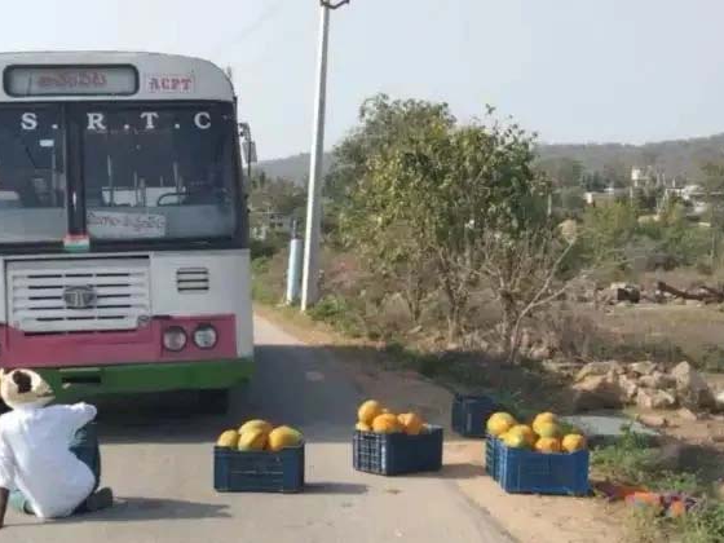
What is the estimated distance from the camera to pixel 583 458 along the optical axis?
7.76 metres

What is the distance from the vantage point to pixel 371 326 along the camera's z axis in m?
20.1

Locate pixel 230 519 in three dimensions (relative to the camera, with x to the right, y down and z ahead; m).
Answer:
(-0.83, 1.57, 7.26)

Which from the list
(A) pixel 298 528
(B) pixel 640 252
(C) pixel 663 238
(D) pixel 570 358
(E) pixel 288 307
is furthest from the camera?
(C) pixel 663 238

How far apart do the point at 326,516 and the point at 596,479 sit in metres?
2.13

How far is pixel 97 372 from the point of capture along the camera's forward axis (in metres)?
9.39

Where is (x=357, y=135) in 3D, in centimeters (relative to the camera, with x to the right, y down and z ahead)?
(-14, -420, 3522)

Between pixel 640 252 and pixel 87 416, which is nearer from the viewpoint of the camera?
pixel 87 416

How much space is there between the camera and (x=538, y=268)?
14.4m

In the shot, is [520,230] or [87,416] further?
[520,230]

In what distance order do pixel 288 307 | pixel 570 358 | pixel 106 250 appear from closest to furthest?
pixel 106 250 < pixel 570 358 < pixel 288 307

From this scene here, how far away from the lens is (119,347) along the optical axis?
371 inches

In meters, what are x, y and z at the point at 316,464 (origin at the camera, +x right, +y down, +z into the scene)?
(-0.36, 1.50, 8.89)

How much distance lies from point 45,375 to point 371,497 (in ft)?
10.3

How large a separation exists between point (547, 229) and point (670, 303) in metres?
23.6

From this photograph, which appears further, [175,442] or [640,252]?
[640,252]

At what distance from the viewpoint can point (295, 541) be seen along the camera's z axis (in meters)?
6.75

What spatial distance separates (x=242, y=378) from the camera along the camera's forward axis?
9.66 metres

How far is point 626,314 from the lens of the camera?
30.2m

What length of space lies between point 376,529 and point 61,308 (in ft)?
12.1

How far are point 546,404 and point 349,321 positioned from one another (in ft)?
31.9

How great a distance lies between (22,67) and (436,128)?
29.0ft

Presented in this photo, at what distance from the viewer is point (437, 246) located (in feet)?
55.6
